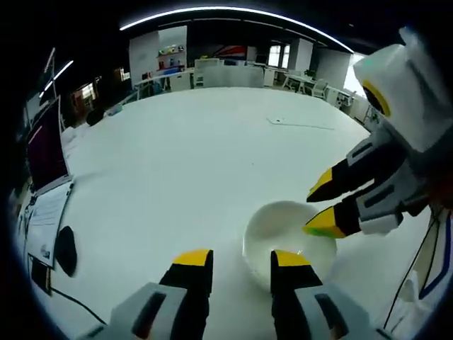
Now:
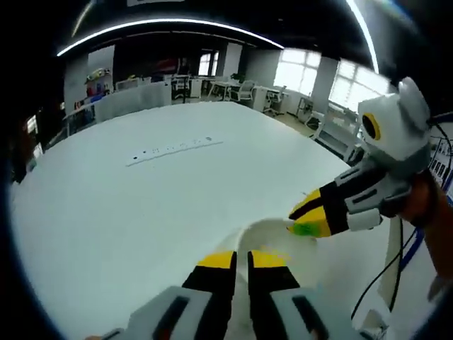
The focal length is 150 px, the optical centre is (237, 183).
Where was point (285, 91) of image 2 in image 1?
[355, 95]
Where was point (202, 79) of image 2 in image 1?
[274, 70]
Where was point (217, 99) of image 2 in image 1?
[291, 91]
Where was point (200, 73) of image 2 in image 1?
[270, 63]
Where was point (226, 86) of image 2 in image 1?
[300, 81]
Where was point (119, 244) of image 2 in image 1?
[297, 175]
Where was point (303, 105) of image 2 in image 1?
[370, 114]
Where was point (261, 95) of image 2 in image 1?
[333, 95]
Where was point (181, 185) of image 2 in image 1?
[324, 151]
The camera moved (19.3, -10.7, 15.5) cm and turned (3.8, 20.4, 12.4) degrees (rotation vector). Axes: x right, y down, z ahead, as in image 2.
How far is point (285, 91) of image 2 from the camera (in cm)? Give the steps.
Match in image 1: (355, 95)
Lens distortion: too large to triangulate
Estimated depth ≈ 435.0 cm
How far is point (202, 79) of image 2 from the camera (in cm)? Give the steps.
Match in image 1: (274, 70)
Lens distortion: too large to triangulate
Estimated depth ≈ 433.6 cm
